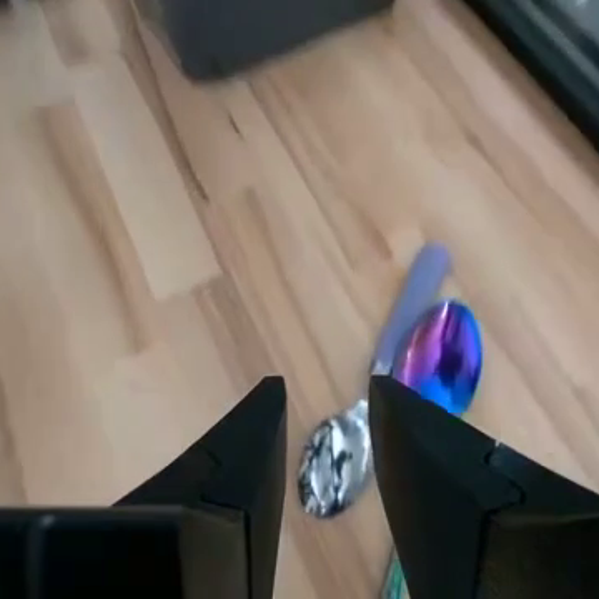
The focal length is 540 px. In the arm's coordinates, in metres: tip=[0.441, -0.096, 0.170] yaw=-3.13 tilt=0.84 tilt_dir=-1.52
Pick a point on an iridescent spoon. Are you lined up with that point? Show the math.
Iridescent spoon: at (338, 451)
Going straight down, the gripper lands at: (320, 505)
Error right in the picture: about 0.010 m
Error up in the picture: about 0.025 m
Picture right, in the arm's axes = (cos(yaw), sin(yaw)) = (cos(-3.13), sin(-3.13)) = (-1.000, -0.012)
Picture up, in the arm's axes = (-sin(yaw), cos(yaw)) = (0.012, -1.000)
Move = error right * picture right + error up * picture up = 0.010 * (-1.000, -0.012) + 0.025 * (0.012, -1.000) = (-0.010, -0.025) m
Target = tip + move = (0.441, -0.096) + (-0.010, -0.025) = (0.431, -0.121) m
Distance to move = sqrt((-0.010)^2 + (-0.025)^2) = 0.027 m
Lined up (within 0.02 m)? 0.027 >= 0.02, so no
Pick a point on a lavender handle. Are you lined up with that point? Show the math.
Lavender handle: at (430, 267)
Going straight down, the gripper lands at: (320, 505)
Error right in the picture: about 0.067 m
Error up in the picture: about 0.129 m
Picture right, in the arm's axes = (cos(yaw), sin(yaw)) = (cos(-3.13), sin(-3.13)) = (-1.000, -0.012)
Picture up, in the arm's axes = (-sin(yaw), cos(yaw)) = (0.012, -1.000)
Move = error right * picture right + error up * picture up = 0.067 * (-1.000, -0.012) + 0.129 * (0.012, -1.000) = (-0.065, -0.130) m
Target = tip + move = (0.441, -0.096) + (-0.065, -0.130) = (0.376, -0.226) m
Distance to move = sqrt((-0.065)^2 + (-0.130)^2) = 0.145 m
Lined up (within 0.02 m)? 0.145 >= 0.02, so no
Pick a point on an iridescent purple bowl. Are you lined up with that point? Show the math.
Iridescent purple bowl: at (441, 351)
Going straight down, the gripper lands at: (320, 505)
Error right in the picture: about 0.061 m
Error up in the picture: about 0.068 m
Picture right, in the arm's axes = (cos(yaw), sin(yaw)) = (cos(-3.13), sin(-3.13)) = (-1.000, -0.012)
Picture up, in the arm's axes = (-sin(yaw), cos(yaw)) = (0.012, -1.000)
Move = error right * picture right + error up * picture up = 0.061 * (-1.000, -0.012) + 0.068 * (0.012, -1.000) = (-0.060, -0.069) m
Target = tip + move = (0.441, -0.096) + (-0.060, -0.069) = (0.381, -0.165) m
Distance to move = sqrt((-0.060)^2 + (-0.069)^2) = 0.091 m
Lined up (within 0.02 m)? 0.091 >= 0.02, so no
